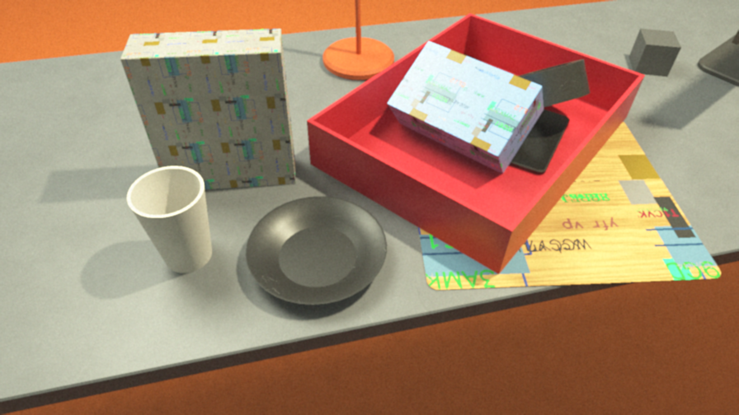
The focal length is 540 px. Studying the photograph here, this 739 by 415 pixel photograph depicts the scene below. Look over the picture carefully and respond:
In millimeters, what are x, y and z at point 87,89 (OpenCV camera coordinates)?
(-459, -192, 874)

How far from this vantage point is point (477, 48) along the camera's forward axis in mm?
940

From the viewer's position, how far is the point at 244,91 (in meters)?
0.614

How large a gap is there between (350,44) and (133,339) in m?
0.620

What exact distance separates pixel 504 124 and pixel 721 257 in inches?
12.17

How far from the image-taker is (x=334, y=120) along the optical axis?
0.738 m

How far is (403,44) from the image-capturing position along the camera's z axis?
0.993 m

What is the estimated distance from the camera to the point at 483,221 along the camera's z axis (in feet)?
1.930

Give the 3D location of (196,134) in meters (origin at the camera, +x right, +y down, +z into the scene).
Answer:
(-0.209, -0.088, 0.649)

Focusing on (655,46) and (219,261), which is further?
(655,46)

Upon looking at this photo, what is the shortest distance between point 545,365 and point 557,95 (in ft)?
2.674

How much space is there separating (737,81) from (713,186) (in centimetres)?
29.2

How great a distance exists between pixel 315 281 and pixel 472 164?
28.9 centimetres

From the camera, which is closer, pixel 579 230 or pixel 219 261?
pixel 219 261

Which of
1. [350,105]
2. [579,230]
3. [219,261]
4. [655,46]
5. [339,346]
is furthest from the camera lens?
[339,346]

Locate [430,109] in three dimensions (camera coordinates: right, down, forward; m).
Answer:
(0.083, -0.133, 0.733)

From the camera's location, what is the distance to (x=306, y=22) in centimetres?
253.5

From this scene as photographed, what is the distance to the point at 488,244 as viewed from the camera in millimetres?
604

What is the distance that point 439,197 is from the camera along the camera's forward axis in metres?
0.613

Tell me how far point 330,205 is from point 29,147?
1.495 ft

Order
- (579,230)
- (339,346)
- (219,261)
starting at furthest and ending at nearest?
(339,346) > (579,230) > (219,261)

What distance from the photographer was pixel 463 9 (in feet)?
8.715
